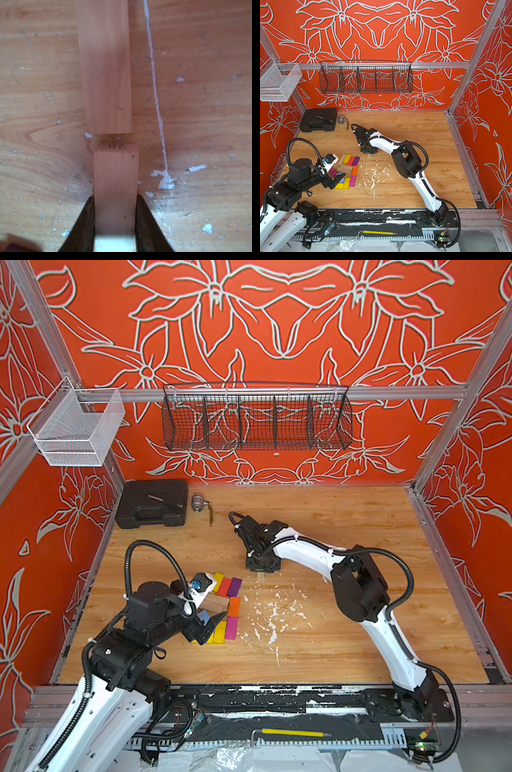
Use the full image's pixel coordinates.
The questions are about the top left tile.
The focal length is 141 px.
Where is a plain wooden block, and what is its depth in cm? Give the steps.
Location: (115, 174)
Endpoints: (94, 197), (136, 197)
Apparent span = 136 - 94 = 42 px
Physical span: about 2.5 cm
Distance from the camera = focal length * physical span / apparent span = 141 * 2.5 / 42 = 8.4 cm
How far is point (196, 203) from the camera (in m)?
0.09
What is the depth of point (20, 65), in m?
0.09
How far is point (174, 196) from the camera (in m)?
0.10
